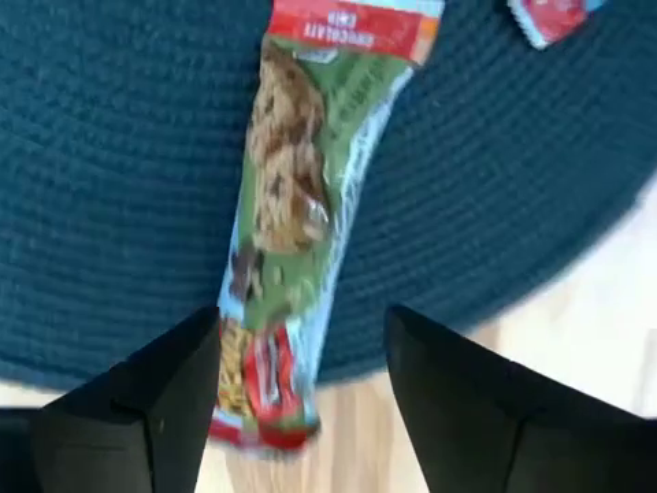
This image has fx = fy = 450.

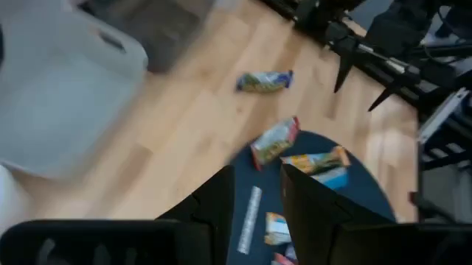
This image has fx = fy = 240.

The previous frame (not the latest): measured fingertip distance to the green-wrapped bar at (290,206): 3 centimetres
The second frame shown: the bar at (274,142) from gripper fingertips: 29 centimetres
